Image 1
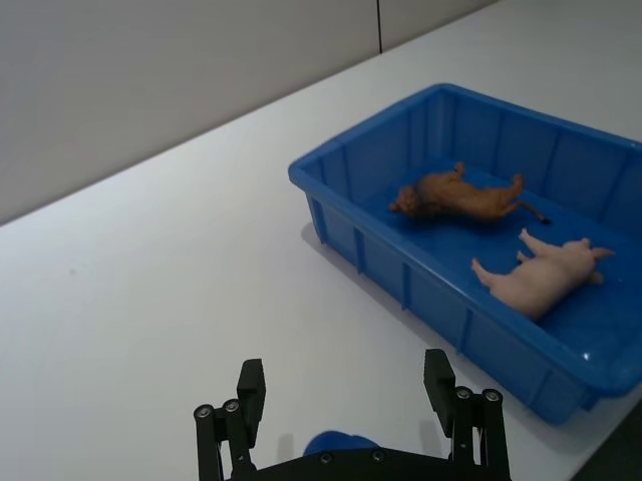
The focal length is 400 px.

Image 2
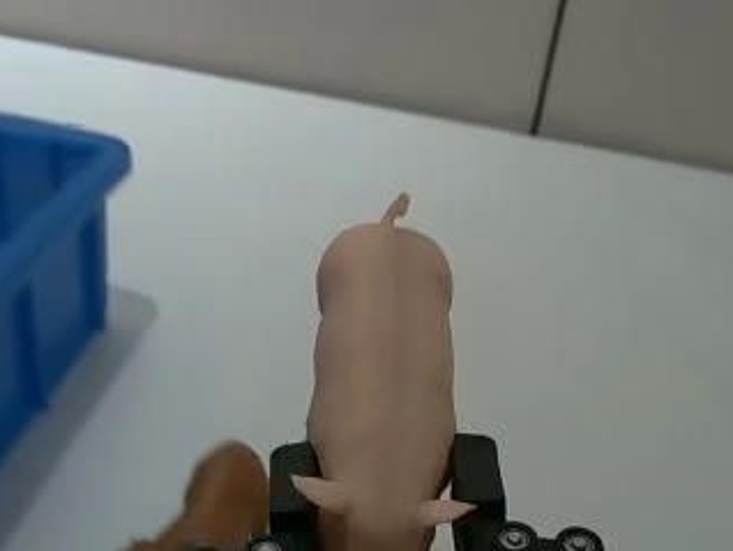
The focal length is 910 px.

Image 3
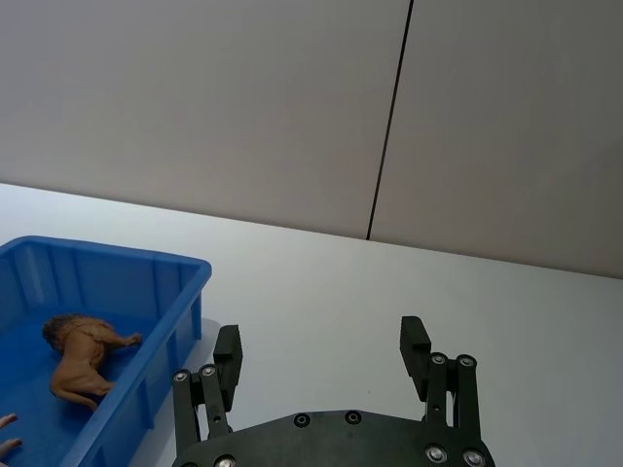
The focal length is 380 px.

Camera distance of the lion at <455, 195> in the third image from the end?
11.8 inches
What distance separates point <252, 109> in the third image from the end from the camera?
21.2 inches
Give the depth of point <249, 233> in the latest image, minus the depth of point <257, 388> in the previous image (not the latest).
8.6 inches
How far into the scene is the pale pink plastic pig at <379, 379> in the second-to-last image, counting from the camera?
6.7 inches
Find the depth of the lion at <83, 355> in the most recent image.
11.3 inches
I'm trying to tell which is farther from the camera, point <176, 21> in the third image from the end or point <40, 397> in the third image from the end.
point <176, 21> in the third image from the end
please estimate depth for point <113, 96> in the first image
17.0 inches
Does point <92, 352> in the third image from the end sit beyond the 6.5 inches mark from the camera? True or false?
true
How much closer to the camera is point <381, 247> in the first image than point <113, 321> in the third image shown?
5.0 inches
